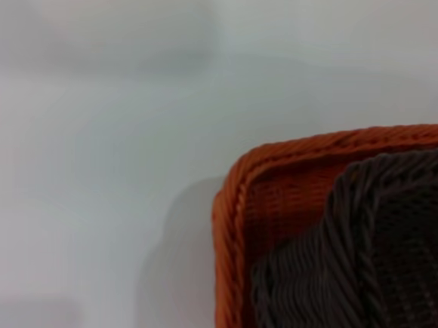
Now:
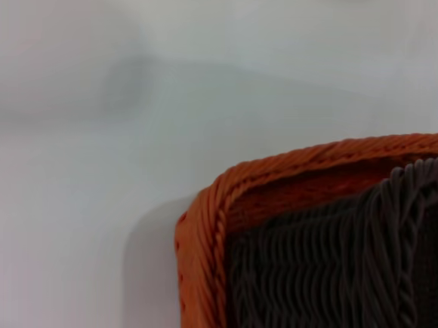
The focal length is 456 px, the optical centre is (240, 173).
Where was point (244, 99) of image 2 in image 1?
[296, 71]
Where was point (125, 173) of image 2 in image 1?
[182, 123]
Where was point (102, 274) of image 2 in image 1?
[154, 206]
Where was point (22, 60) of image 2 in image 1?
[107, 17]
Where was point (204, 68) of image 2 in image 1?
[261, 38]
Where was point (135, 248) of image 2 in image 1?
[184, 189]
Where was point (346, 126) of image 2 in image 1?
[396, 107]
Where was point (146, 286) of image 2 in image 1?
[191, 224]
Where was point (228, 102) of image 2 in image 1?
[280, 72]
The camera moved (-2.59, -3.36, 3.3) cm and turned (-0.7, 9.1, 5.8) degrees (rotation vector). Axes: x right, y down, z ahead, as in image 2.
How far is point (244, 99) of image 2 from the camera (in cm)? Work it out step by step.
In image 1: (296, 71)
Lens distortion: small
Without the rotation = (296, 71) rotated by (0.7, -9.1, -5.8) degrees = (213, 64)
Shift in y = 64 - 99 = -35 px
Pixels from centre = 64 - 173 = -109 px
Depth = (focal length * move down - pixels from centre * move ahead) / shift = (456 * (-3.36) - (-109) * 3.3) / (-35) = (-1532.16 - (-359.7)) / (-35) = -1172.46 / (-35) = 33.5 cm
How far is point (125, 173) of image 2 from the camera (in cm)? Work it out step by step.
In image 1: (182, 123)
Lens distortion: small
Without the rotation = (182, 123) rotated by (0.7, -9.1, -5.8) degrees = (101, 126)
Shift in y = 126 - 173 = -47 px
Pixels from centre = 126 - 173 = -47 px
Depth = (focal length * move down - pixels from centre * move ahead) / shift = (456 * (-3.36) - (-47) * 3.3) / (-47) = (-1532.16 - (-155.1)) / (-47) = -1377.06 / (-47) = 29.3 cm
